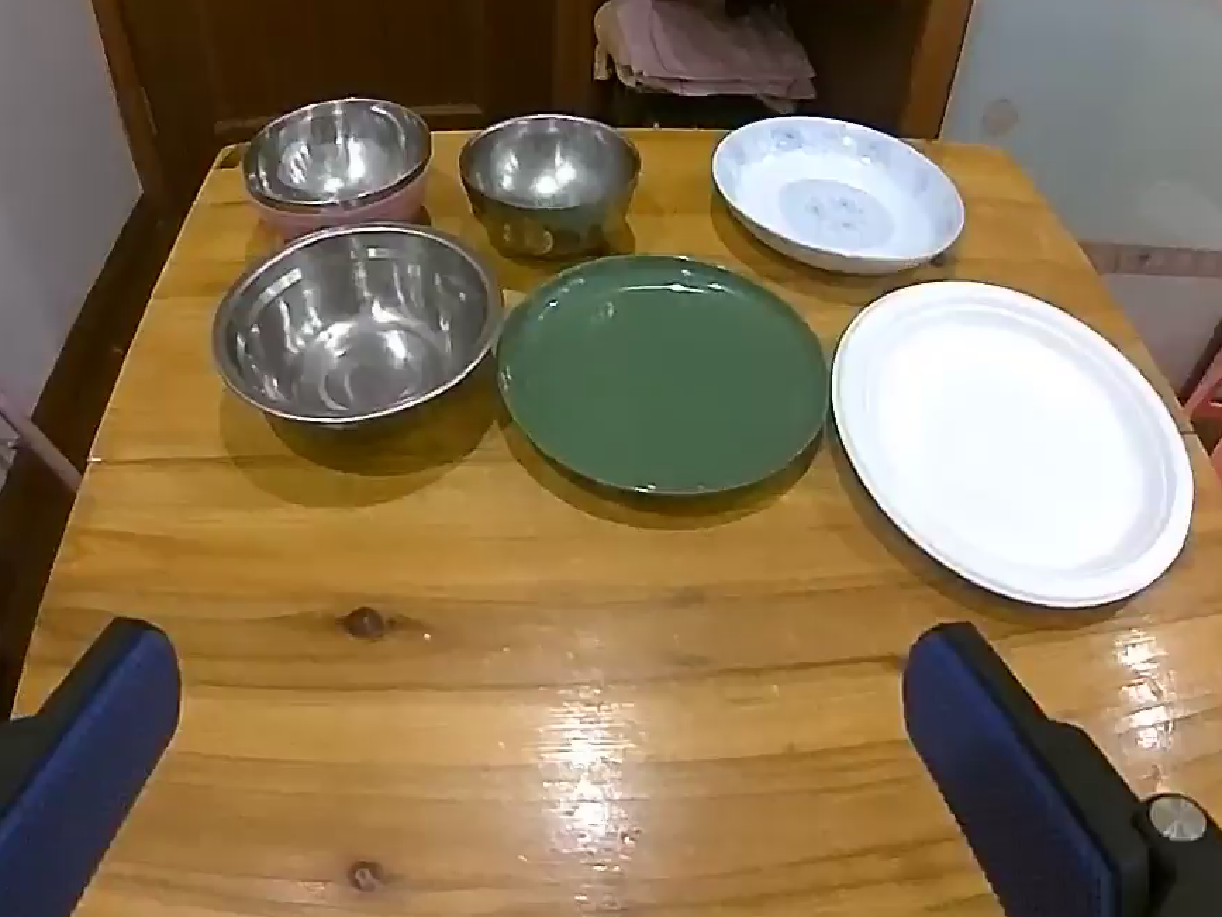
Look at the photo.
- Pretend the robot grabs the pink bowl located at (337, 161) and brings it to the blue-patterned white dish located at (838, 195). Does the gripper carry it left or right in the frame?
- Right
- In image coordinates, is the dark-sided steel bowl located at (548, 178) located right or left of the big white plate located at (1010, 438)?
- Left
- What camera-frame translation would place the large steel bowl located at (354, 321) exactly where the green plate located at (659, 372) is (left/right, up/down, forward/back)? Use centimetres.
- 17.0 cm right, 2.9 cm down, 2.0 cm back
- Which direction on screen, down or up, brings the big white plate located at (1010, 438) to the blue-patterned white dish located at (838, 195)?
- Up
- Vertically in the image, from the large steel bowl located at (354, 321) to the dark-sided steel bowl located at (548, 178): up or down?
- Up
